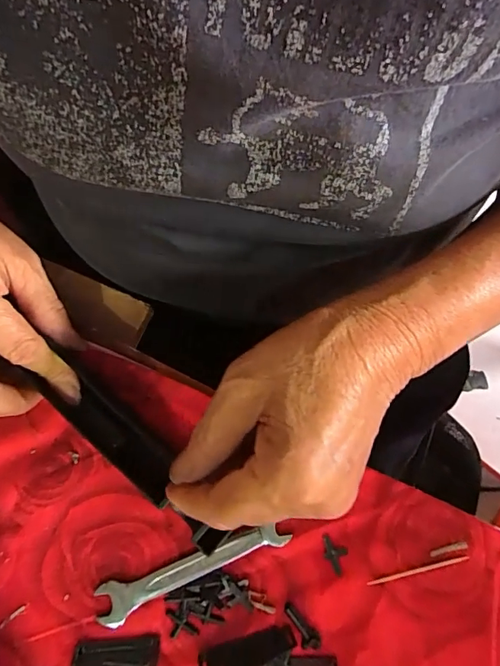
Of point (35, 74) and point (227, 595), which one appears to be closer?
point (35, 74)

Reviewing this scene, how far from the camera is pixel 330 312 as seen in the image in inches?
8.11

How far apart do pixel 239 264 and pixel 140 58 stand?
120mm

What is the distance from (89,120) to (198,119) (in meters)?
0.050

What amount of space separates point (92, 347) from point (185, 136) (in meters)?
0.155

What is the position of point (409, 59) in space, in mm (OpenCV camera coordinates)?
(49, -84, 139)

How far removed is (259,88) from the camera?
152 mm

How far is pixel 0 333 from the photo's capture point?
0.240 m

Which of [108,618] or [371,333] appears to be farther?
[108,618]

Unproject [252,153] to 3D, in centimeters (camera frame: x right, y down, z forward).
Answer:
(0.1, -7.4, 18.8)

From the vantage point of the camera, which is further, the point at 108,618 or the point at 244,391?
the point at 108,618

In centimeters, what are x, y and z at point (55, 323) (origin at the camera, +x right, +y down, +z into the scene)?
(-11.6, -0.5, 27.2)

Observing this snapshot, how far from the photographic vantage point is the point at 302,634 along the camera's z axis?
256mm

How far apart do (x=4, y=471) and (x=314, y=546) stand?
0.189 metres

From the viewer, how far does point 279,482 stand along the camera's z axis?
0.177m

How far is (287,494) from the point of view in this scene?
0.178 metres

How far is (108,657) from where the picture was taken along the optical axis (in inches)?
9.89

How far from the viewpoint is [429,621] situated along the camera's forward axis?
0.259 metres

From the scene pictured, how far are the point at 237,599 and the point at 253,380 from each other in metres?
0.146

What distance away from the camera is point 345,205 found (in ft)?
0.665

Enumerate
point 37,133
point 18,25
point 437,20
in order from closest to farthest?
point 437,20 → point 18,25 → point 37,133

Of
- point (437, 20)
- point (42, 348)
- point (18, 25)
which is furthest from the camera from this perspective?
point (42, 348)

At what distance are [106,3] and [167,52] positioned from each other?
23 millimetres
